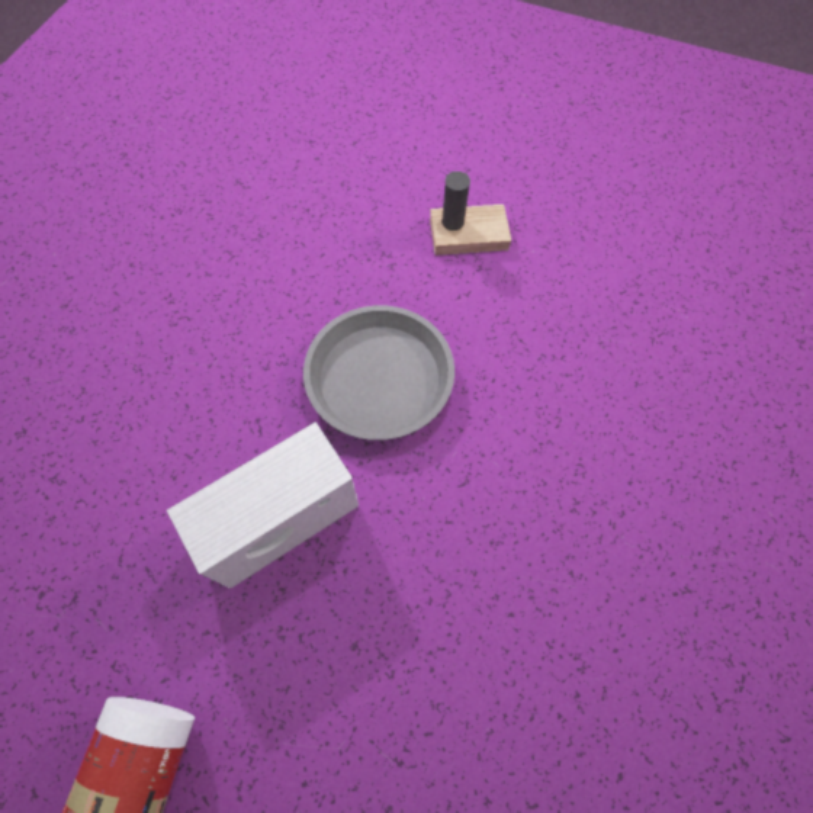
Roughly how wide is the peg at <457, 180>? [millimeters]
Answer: 22 mm
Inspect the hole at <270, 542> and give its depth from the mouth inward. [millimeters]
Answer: 6 mm
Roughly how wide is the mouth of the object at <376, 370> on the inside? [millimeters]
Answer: 112 mm
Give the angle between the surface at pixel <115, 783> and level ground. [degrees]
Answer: 10 degrees
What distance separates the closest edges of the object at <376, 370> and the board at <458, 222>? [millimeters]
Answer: 77 mm
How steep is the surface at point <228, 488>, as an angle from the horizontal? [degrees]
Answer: 0 degrees
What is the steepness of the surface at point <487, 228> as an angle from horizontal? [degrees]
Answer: 0 degrees
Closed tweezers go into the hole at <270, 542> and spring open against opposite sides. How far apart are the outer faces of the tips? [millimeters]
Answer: 35 mm
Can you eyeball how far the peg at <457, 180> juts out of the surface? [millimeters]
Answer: 50 mm
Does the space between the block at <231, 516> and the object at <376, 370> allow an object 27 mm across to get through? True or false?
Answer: false
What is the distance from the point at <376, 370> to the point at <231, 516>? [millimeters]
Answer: 177 mm
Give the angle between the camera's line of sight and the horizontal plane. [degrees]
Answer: 66 degrees
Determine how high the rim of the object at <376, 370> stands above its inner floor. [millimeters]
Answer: 15 mm
